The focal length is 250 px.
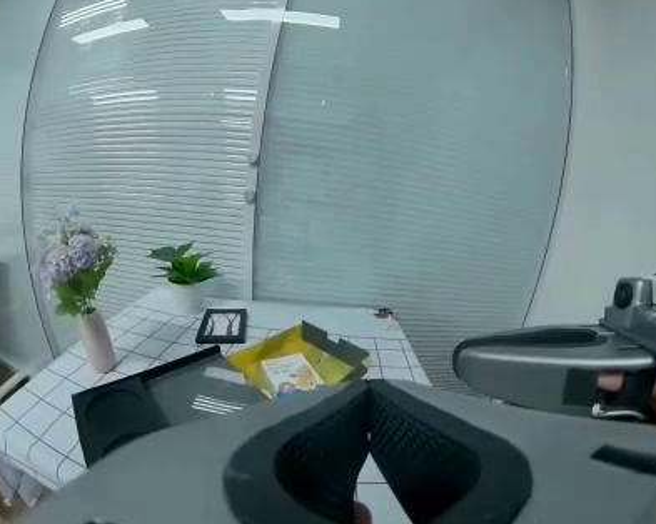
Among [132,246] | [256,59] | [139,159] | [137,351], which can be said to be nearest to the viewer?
[137,351]

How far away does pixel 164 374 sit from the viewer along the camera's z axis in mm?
358

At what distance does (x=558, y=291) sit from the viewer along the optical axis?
2.339 feet

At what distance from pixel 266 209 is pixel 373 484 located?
0.704 meters

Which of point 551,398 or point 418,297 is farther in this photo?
point 418,297

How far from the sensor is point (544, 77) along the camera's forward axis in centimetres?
59.3

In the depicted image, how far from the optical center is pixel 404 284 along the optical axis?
81.5cm

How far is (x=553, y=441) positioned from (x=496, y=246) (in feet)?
3.035

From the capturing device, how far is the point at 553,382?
0.070m

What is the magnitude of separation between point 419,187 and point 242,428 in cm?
78.2

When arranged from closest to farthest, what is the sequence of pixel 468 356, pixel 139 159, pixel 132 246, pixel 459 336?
pixel 468 356 → pixel 139 159 → pixel 132 246 → pixel 459 336

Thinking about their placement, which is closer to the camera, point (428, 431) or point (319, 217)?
point (428, 431)

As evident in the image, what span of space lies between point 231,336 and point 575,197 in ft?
3.943

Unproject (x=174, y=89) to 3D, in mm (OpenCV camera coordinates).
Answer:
(-488, -523, 639)

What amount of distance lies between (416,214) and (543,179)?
533mm

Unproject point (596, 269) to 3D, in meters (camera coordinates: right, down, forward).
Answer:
(0.876, 0.028, 0.558)

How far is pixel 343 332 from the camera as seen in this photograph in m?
0.662

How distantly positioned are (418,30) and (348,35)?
22.5 cm

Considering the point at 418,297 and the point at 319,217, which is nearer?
the point at 319,217

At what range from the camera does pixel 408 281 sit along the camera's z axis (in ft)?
2.663

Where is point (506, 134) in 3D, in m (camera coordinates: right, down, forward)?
(0.592, -0.439, 0.668)

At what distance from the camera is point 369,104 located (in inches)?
26.02

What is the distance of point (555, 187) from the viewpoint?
70.9 cm
